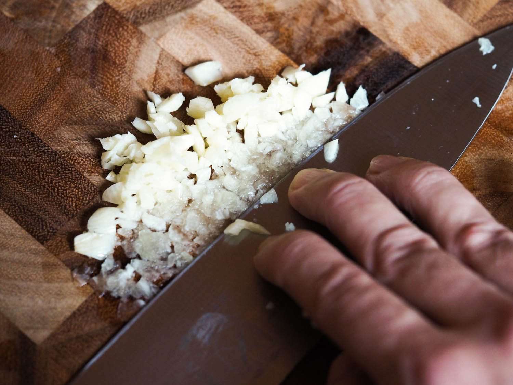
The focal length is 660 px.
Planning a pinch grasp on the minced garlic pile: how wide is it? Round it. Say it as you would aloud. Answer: five centimetres
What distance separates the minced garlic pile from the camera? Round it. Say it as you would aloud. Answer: twenty centimetres
